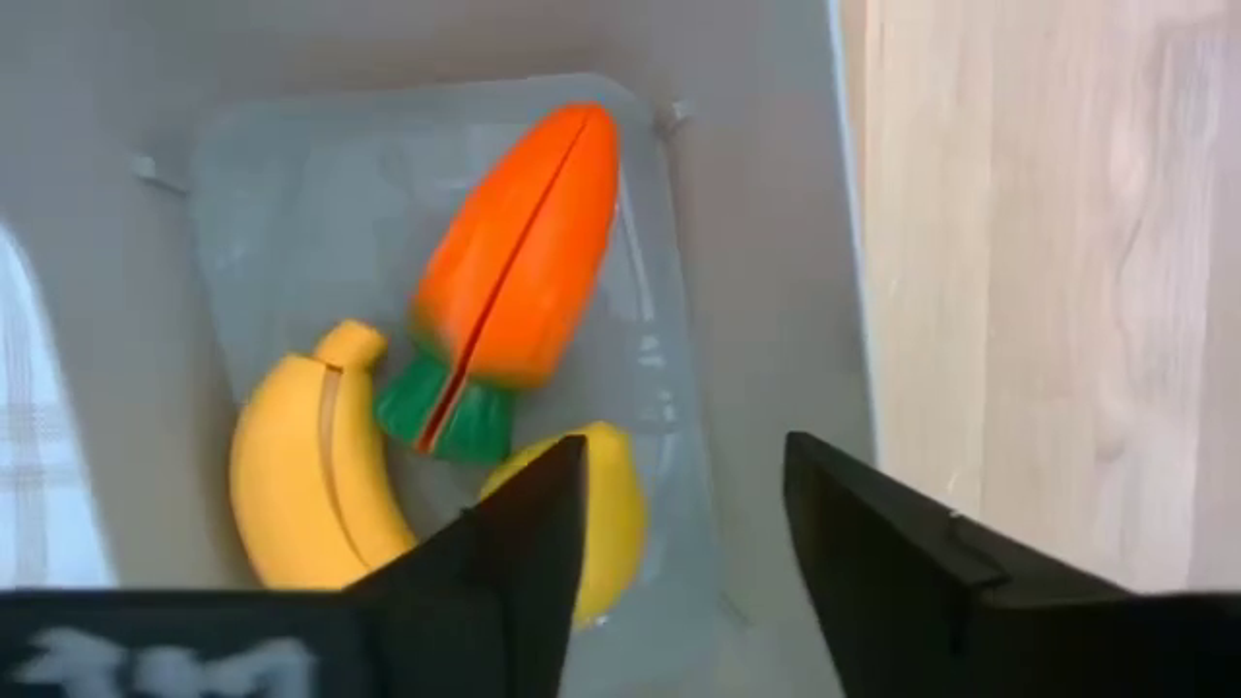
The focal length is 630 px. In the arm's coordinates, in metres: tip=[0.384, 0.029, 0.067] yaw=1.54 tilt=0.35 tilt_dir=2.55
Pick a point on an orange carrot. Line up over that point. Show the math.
Orange carrot: pixel (516, 253)
Going straight down, the gripper lands at: (617, 402)
Offset right in the image: about -0.027 m
Offset up in the image: about 0.037 m
Image right, in the arm's axes = (cos(yaw), sin(yaw)) = (cos(1.54), sin(1.54)) = (0.031, 1.000)
Image up, in the arm's axes = (-sin(yaw), cos(yaw)) = (-1.000, 0.031)
Move = offset right * image right + offset up * image up = -0.027 * (0.031, 1.000) + 0.037 * (-1.000, 0.031) = (-0.038, -0.026) m
New position = tip + move = (0.384, 0.029) + (-0.038, -0.026) = (0.346, 0.003) m
Distance to move = sqrt((-0.038)^2 + (-0.026)^2) = 0.046 m
Lined up before moving (within 0.02 m)? 0.046 >= 0.02, so no
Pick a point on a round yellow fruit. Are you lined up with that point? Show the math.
Round yellow fruit: pixel (611, 514)
Going straight down, the gripper lands at: (617, 402)
Offset right in the image: about -0.007 m
Offset up in the image: about -0.019 m
Image right, in the arm's axes = (cos(yaw), sin(yaw)) = (cos(1.54), sin(1.54)) = (0.031, 1.000)
Image up, in the arm's axes = (-sin(yaw), cos(yaw)) = (-1.000, 0.031)
Move = offset right * image right + offset up * image up = -0.007 * (0.031, 1.000) + (-0.019) * (-1.000, 0.031) = (0.019, -0.008) m
New position = tip + move = (0.384, 0.029) + (0.019, -0.008) = (0.403, 0.021) m
Distance to move = sqrt(0.019^2 + (-0.008)^2) = 0.021 m
Lined up (within 0.02 m)? 0.021 >= 0.02, so no
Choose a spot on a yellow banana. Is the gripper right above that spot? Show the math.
Yellow banana: pixel (311, 483)
Going straight down, the gripper lands at: (617, 402)
Offset right in the image: about -0.070 m
Offset up in the image: about -0.010 m
Image right, in the arm's axes = (cos(yaw), sin(yaw)) = (cos(1.54), sin(1.54)) = (0.031, 1.000)
Image up, in the arm's axes = (-sin(yaw), cos(yaw)) = (-1.000, 0.031)
Move = offset right * image right + offset up * image up = -0.070 * (0.031, 1.000) + (-0.010) * (-1.000, 0.031) = (0.008, -0.070) m
New position = tip + move = (0.384, 0.029) + (0.008, -0.070) = (0.392, -0.041) m
Distance to move = sqrt(0.008^2 + (-0.070)^2) = 0.070 m
Lined up (within 0.02 m)? 0.070 >= 0.02, so no
